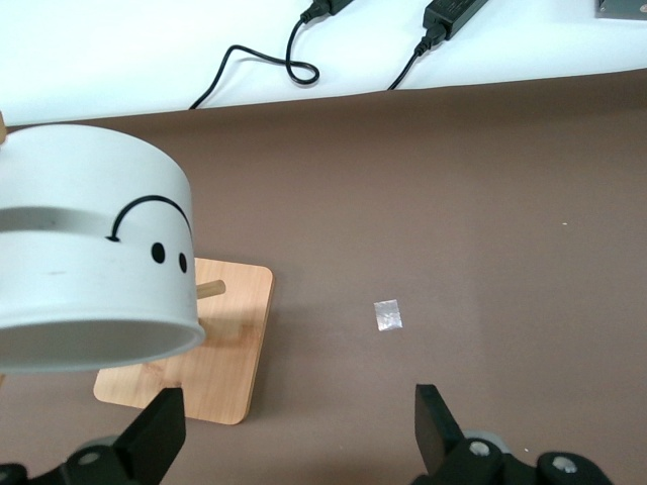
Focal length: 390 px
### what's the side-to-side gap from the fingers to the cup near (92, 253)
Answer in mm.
76 millimeters left

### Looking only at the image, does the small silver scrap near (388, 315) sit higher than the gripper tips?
yes

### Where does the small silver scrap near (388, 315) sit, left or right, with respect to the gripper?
right

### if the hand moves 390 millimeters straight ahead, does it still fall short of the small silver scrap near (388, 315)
no

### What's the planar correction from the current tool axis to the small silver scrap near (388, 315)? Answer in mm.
74 millimeters right, 30 millimeters down

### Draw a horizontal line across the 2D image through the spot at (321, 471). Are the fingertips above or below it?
above

